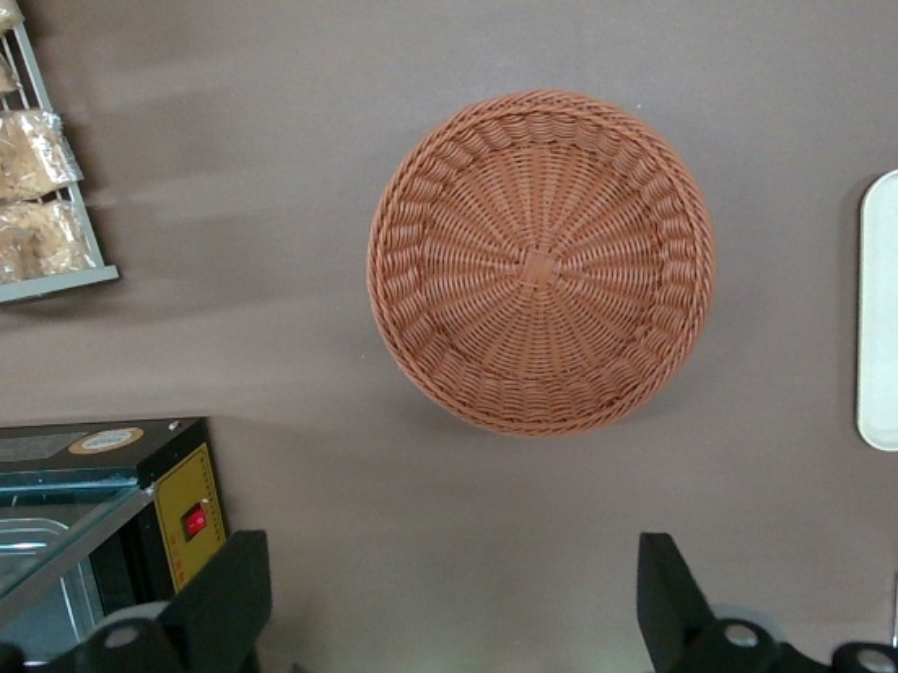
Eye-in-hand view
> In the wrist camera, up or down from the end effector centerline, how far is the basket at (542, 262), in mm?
54 mm up.
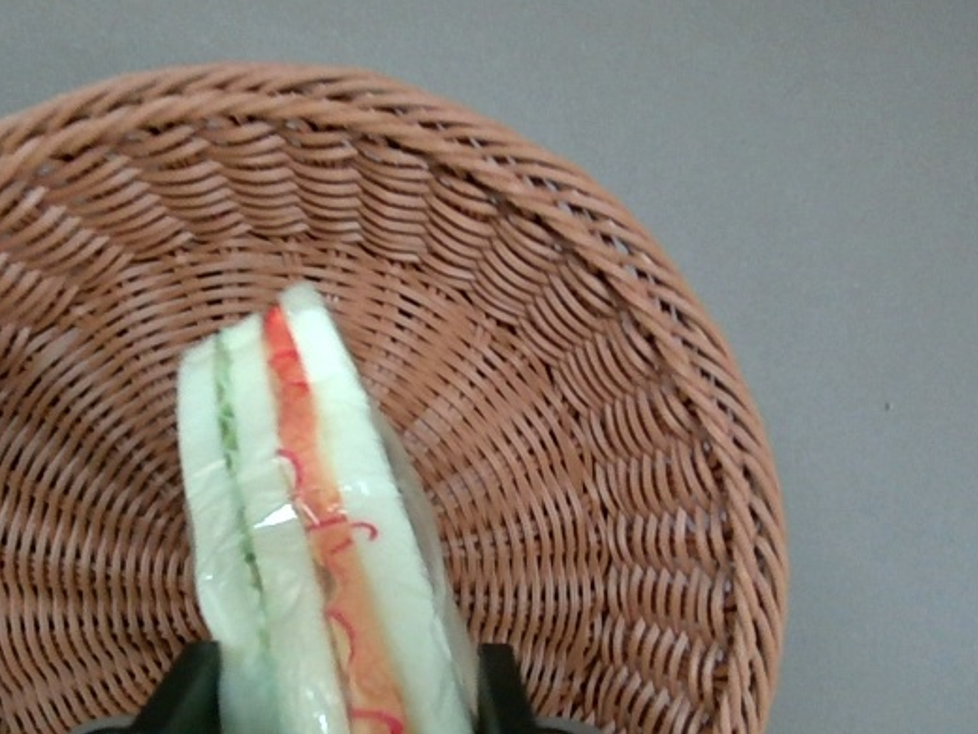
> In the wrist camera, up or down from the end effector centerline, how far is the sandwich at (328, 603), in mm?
20 mm up.
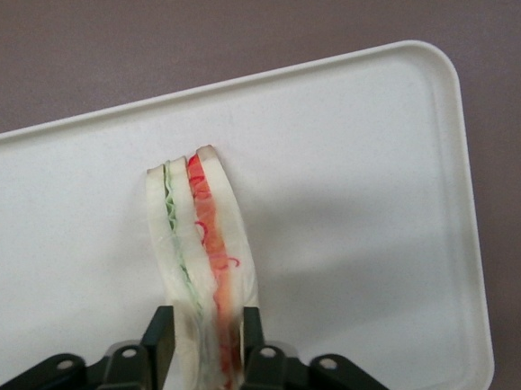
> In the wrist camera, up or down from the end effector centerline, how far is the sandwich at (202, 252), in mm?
29 mm up.
